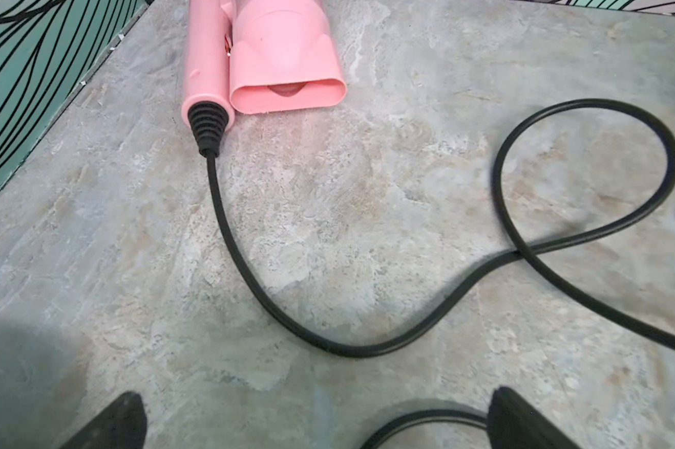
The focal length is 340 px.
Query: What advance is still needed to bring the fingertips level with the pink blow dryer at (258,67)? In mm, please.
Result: roughly 160 mm
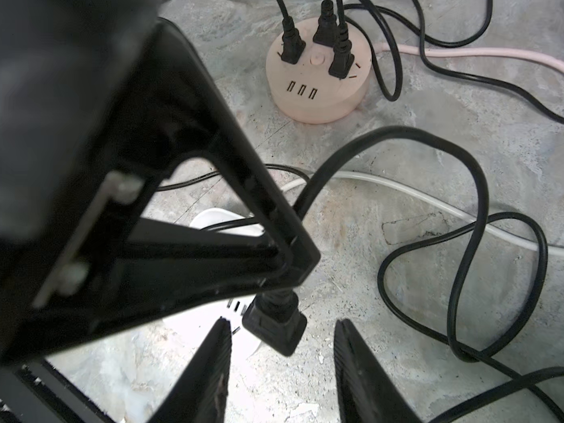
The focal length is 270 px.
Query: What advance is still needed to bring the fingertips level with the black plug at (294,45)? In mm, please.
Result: roughly 233 mm
